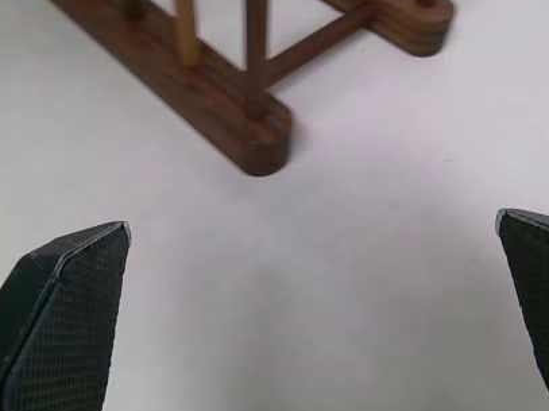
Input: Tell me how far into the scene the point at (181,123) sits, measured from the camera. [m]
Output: 0.208 m
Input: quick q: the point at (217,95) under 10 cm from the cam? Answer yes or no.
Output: no
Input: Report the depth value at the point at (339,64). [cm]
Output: 22.5 cm
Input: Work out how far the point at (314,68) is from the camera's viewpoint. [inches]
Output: 8.8 in
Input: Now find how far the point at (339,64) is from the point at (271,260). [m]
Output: 0.099 m
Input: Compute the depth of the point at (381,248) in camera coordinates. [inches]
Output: 6.9 in
